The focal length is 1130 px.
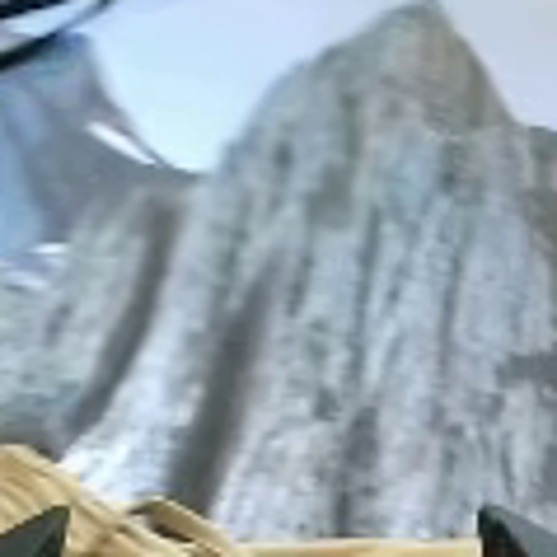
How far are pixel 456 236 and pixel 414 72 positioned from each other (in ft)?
0.295

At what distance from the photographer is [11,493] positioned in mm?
387

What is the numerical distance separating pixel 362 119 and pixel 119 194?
0.415ft

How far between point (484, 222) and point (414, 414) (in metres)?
0.105

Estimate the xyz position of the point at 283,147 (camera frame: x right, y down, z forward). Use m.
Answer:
(0.002, -0.063, 0.545)

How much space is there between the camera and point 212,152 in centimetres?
53.8

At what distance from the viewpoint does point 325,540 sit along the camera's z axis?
48.0cm

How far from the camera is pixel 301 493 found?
0.485 m

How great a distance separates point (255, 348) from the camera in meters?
0.506

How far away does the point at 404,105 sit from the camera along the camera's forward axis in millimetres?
565

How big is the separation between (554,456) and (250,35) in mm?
252

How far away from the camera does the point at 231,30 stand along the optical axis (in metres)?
0.564

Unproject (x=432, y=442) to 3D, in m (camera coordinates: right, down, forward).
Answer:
(0.070, 0.074, 0.504)

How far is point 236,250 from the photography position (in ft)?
1.713

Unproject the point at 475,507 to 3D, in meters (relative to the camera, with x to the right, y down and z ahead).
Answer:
(0.087, 0.102, 0.494)

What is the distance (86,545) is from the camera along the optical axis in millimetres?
406

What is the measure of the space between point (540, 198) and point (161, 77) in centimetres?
19.5

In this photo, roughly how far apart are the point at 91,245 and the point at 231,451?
4.47 inches
